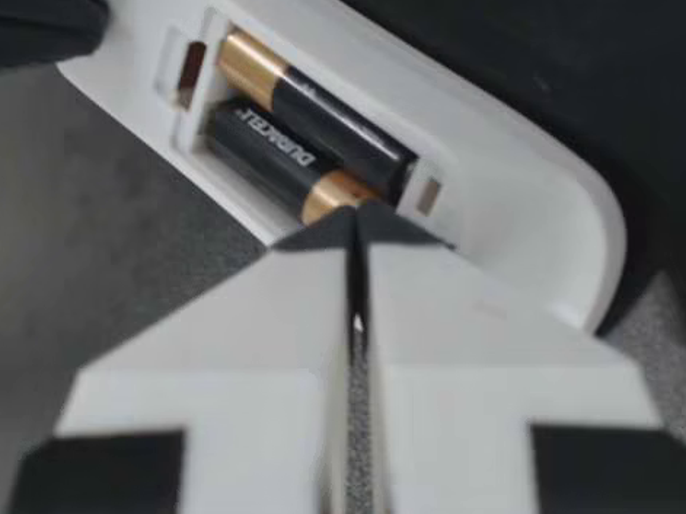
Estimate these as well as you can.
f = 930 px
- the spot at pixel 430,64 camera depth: 17 cm
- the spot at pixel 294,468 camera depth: 6 cm
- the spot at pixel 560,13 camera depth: 16 cm
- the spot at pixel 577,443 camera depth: 6 cm
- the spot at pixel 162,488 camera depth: 6 cm
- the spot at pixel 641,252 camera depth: 16 cm
